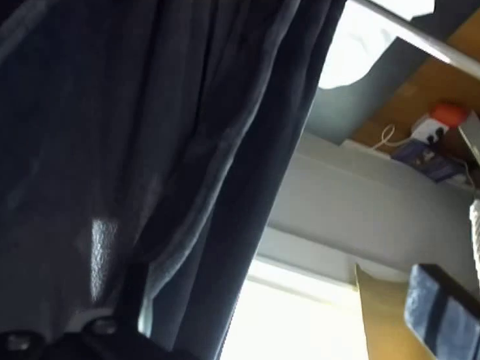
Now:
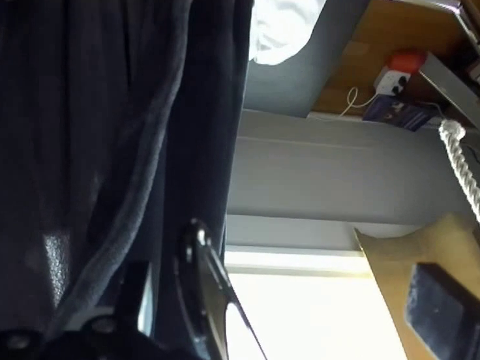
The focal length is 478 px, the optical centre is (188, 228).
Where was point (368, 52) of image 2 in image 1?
[414, 96]
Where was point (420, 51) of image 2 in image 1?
[465, 108]
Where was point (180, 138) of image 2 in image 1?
[237, 161]
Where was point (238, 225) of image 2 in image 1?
hidden
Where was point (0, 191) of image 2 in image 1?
[65, 169]
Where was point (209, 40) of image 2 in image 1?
[284, 73]
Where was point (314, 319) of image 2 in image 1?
[295, 339]
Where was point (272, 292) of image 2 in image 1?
[262, 303]
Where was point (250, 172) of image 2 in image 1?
hidden
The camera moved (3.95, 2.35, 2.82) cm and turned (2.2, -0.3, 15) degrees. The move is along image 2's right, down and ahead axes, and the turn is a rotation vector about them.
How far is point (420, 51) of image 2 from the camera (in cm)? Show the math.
Match in image 1: (465, 108)
Lens distortion: small
Without the rotation = (465, 108) rotated by (-2.2, 0.3, -15) degrees = (427, 60)
Parallax in y = 60 - 51 = 9 px, too small to triangulate
Depth ≈ 173.9 cm
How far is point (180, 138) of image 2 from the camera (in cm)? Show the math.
Match in image 1: (237, 161)
Lens distortion: small
Without the rotation = (237, 161) rotated by (-2.2, 0.3, -15) degrees = (223, 169)
Parallax in x = 223 - 180 = 43 px
Pixels from centre = 223 - 188 = 35 px
Depth = (focal length · move right - pixels from centre · move ahead) / parallax = (478 · 3.95 - 35 · 2.82) / 43 = (1888.1 - 98.7) / 43 = 1789.4 / 43 = 41.6 cm
